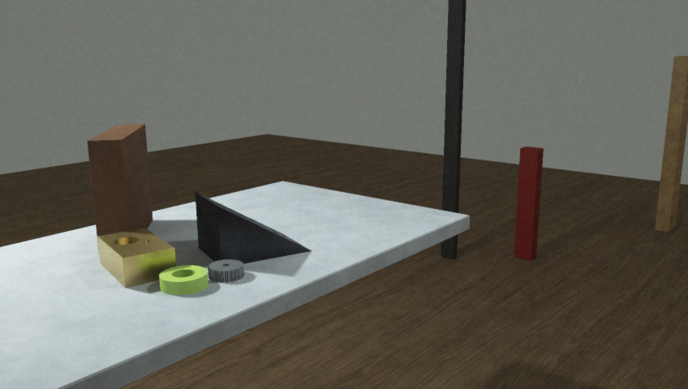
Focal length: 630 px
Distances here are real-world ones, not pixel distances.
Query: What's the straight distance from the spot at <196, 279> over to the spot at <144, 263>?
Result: around 3.5 inches
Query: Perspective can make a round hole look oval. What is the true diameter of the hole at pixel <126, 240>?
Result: around 1.5 inches
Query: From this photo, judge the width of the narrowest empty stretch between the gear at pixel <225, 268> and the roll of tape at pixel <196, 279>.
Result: around 0.2 inches
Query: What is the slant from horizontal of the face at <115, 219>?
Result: around 90 deg
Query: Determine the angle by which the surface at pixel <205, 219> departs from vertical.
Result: around 0 deg
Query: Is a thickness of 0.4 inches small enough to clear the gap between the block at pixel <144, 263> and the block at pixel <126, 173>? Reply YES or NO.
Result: YES
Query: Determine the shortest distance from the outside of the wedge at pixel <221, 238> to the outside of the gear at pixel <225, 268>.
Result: around 0.5 inches
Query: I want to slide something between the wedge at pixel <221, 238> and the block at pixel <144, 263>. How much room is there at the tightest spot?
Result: around 2.7 inches
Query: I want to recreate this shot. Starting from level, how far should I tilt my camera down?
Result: around 13 deg
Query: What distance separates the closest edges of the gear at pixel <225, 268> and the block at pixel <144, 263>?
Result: around 1.8 inches
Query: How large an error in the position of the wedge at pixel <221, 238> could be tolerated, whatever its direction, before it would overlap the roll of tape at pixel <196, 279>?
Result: around 2.0 inches
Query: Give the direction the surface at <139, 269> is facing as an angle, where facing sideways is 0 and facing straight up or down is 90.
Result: around 0 deg
